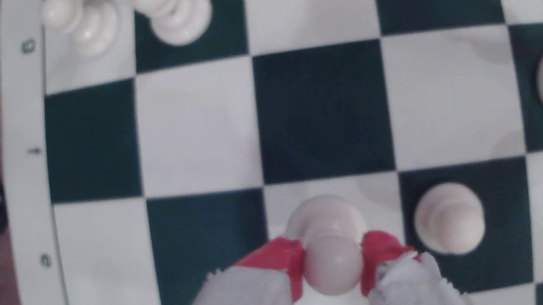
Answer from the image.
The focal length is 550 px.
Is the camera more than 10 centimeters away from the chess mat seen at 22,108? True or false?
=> True.
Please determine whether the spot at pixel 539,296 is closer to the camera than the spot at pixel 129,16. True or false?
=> True.
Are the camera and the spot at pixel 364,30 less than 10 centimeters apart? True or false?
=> False.
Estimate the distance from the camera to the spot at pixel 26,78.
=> About 17.4 centimeters.
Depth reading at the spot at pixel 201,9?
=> About 15.6 centimeters.
